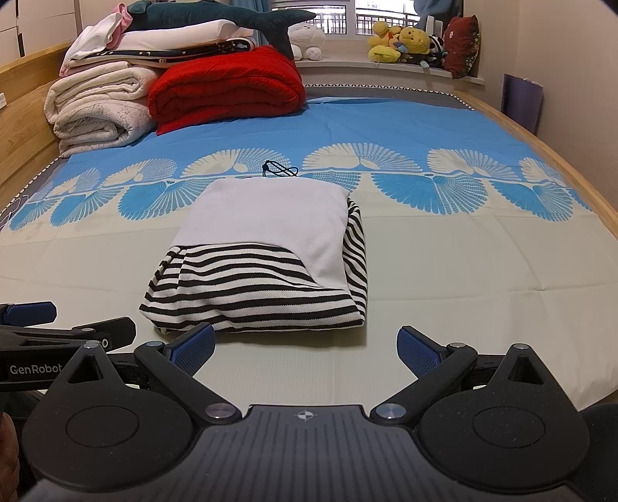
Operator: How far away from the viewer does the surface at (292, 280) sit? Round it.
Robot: 32 centimetres.
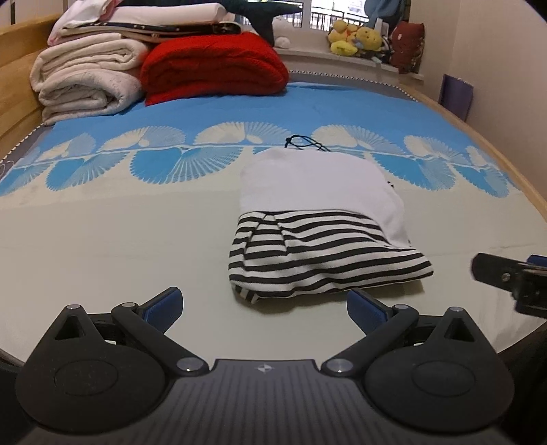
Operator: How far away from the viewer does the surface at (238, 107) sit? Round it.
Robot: 79 centimetres.
